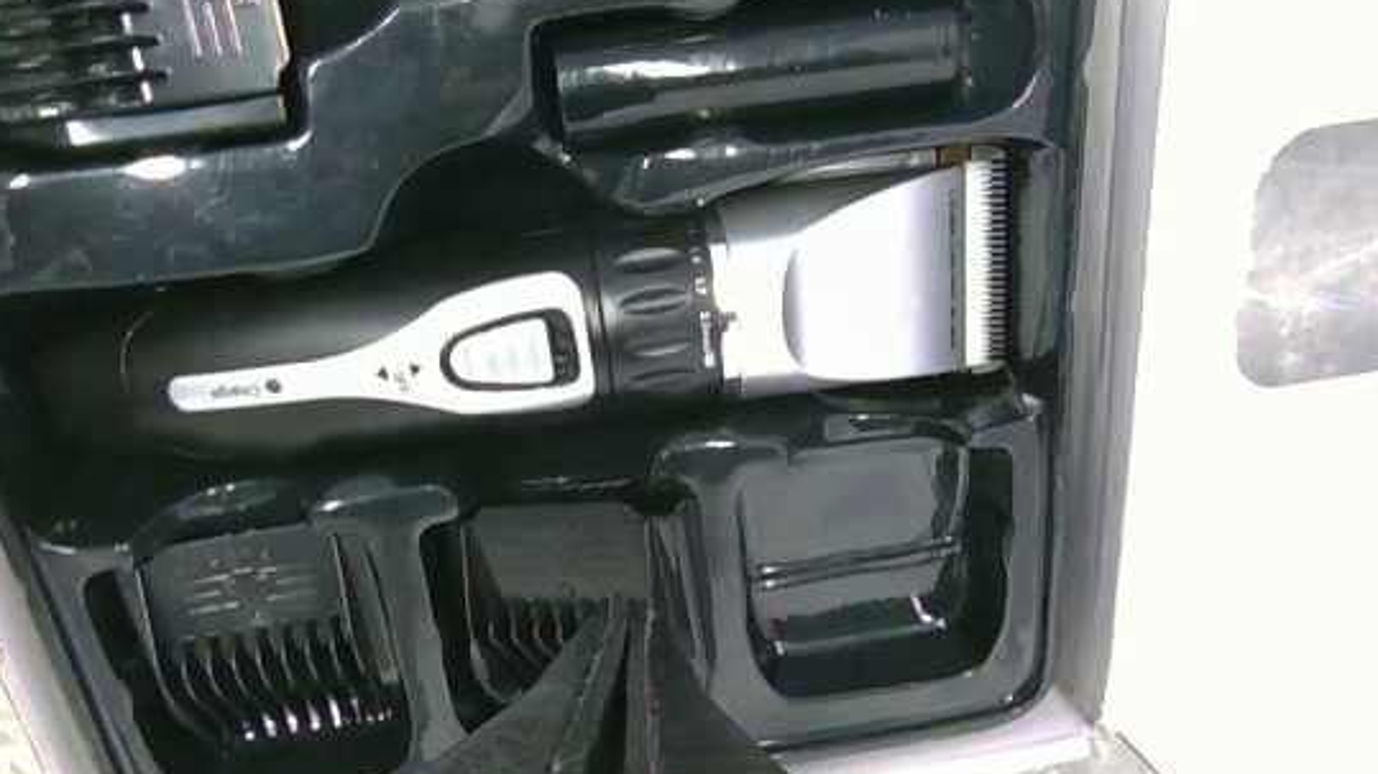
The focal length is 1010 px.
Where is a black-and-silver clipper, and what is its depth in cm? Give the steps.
Location: (844, 279)
Endpoints: (42, 374), (1006, 255)
Span in the image = sqrt((1006 - 42)**2 + (374 - 255)**2) = 971 px
Actual span ~ 17.8 cm
Depth = focal length * actual span / span in the image = 1010 * 17.8 / 971 = 18.5 cm
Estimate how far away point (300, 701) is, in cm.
20.2
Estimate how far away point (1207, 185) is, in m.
0.162
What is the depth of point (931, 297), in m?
0.187
